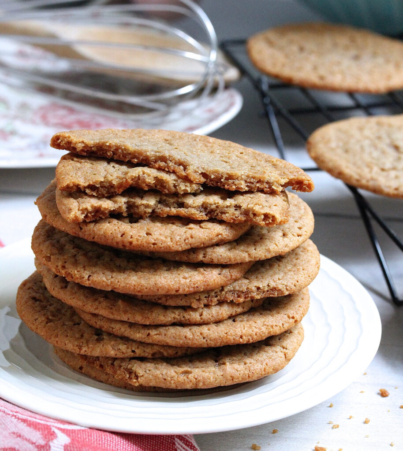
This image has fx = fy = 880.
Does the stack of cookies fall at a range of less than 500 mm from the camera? Yes
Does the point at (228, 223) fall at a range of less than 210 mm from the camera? No
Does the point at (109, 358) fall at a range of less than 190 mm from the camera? No
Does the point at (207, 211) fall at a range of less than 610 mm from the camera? Yes
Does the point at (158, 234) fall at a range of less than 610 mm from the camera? Yes
